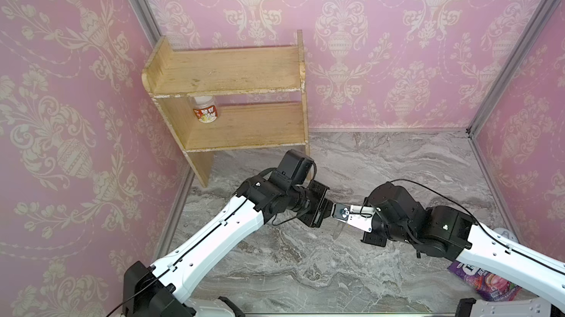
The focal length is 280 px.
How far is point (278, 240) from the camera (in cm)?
91.9
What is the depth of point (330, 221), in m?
0.959
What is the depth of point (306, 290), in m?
0.817
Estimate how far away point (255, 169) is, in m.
1.107
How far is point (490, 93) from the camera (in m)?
1.108
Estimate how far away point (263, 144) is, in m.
0.900
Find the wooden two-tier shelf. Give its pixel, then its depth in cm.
(237, 98), 115.7 cm
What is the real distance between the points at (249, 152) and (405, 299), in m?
0.770
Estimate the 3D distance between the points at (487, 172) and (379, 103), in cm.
51.7
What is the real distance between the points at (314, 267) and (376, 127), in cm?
67.8
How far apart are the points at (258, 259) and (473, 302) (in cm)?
59.0
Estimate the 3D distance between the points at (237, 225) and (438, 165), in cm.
87.7
